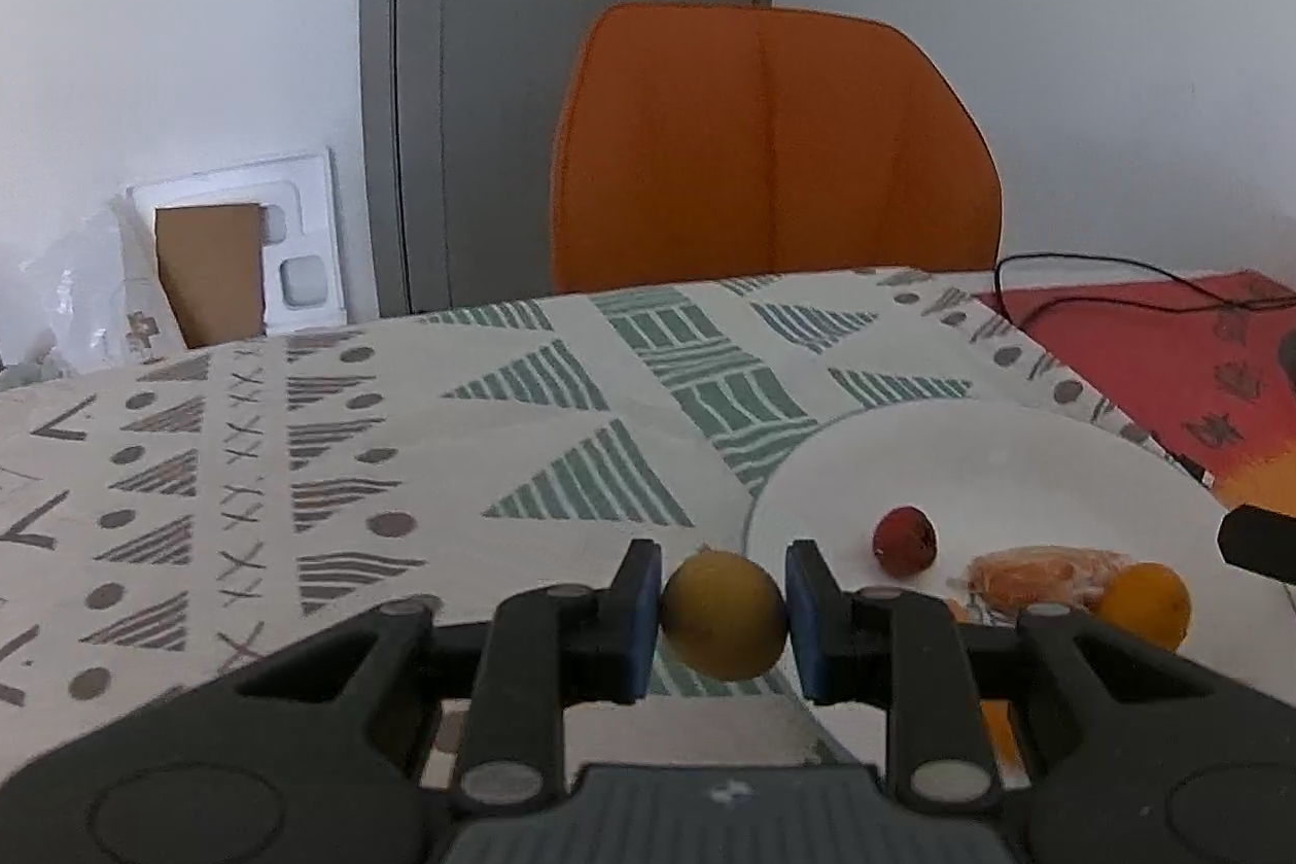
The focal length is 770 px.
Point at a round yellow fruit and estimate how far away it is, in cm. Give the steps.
Location: (726, 632)
Endpoints: (694, 671), (755, 564)
Size in the image = sqrt((755 - 694)^2 + (671 - 564)^2) = 123 px
Real size: about 2.2 cm
Distance from the camera = focal length * real size / size in the image = 770 * 2.2 / 123 = 13.8 cm
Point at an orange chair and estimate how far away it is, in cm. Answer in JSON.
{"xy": [772, 153], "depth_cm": 72.9}
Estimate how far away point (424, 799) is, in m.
0.055
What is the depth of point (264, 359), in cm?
35.1
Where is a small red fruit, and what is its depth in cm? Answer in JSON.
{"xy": [906, 542], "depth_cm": 25.8}
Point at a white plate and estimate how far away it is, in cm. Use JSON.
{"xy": [993, 452], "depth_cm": 30.1}
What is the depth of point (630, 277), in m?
0.624
